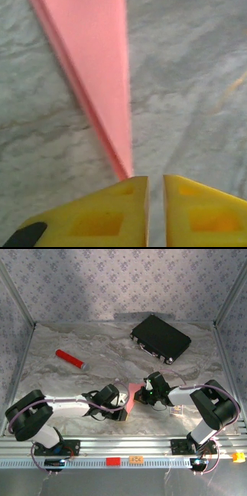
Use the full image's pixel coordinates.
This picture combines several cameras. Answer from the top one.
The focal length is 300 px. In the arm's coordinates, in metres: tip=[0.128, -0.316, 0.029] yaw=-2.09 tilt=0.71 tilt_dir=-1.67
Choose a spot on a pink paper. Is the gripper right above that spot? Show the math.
Pink paper: pixel (89, 10)
Going straight down, the gripper lands at: (122, 169)
Offset right in the image ≈ -0.011 m
Offset up in the image ≈ 0.055 m
Image right, in the arm's axes = (cos(yaw), sin(yaw)) = (cos(-2.09), sin(-2.09)) = (-0.496, -0.868)
Image up, in the arm's axes = (-sin(yaw), cos(yaw)) = (0.868, -0.496)
Move = offset right × image right + offset up × image up = -0.011 × (-0.496, -0.868) + 0.055 × (0.868, -0.496) = (0.053, -0.018) m
Goal = tip + move = (0.128, -0.316) + (0.053, -0.018) = (0.181, -0.334) m
Length of the move = √(0.053² + (-0.018)²) = 0.056 m
Lined up (within 0.02 m)? 0.056 ≥ 0.02, so no
